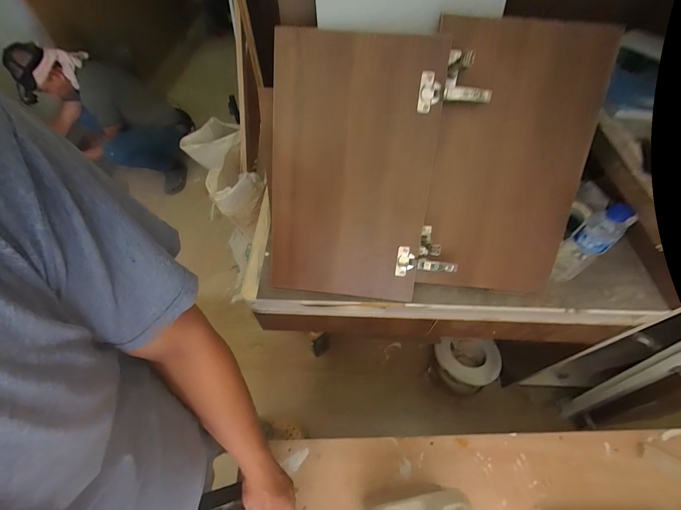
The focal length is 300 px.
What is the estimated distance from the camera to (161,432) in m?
0.309

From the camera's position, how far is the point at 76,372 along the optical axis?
201 mm

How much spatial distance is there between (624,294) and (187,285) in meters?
0.857

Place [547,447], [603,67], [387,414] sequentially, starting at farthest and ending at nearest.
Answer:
[387,414] > [547,447] > [603,67]

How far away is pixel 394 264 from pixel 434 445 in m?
0.464

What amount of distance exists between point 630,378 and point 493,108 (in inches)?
39.32

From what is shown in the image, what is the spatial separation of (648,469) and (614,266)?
479mm

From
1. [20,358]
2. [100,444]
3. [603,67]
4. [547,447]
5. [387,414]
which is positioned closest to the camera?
[20,358]

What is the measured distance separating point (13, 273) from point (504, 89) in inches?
25.50

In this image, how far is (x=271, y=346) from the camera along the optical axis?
1421mm

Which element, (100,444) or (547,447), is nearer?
(100,444)

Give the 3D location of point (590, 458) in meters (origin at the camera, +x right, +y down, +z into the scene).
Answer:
(0.594, 0.482, 0.719)

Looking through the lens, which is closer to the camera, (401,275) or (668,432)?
(401,275)

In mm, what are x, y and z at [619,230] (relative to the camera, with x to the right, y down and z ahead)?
(494, -43, 536)

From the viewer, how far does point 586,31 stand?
0.512 meters

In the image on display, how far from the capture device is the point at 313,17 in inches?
24.53

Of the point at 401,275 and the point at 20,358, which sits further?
the point at 401,275

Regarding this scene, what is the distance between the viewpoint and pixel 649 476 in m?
0.695

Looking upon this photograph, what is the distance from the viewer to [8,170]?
149 millimetres

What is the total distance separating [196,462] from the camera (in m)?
0.347

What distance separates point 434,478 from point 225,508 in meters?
0.459

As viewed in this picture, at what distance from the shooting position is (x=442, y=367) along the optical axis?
4.353ft

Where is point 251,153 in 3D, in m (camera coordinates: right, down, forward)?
(-0.335, -0.380, 1.140)
